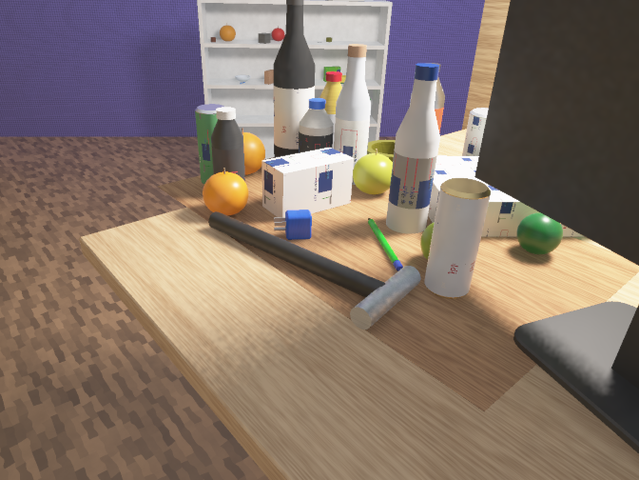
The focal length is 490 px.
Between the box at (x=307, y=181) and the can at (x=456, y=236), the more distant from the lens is the box.
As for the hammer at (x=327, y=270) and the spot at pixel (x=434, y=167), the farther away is the spot at pixel (x=434, y=167).
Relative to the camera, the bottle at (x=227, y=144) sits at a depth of 76 centimeters.
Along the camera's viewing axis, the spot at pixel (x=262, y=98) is 261 centimeters out.
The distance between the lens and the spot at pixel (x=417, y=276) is 58 centimeters.
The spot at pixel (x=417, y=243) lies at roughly 69 centimeters from the camera.
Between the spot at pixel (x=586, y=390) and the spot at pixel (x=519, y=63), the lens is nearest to the spot at pixel (x=586, y=390).
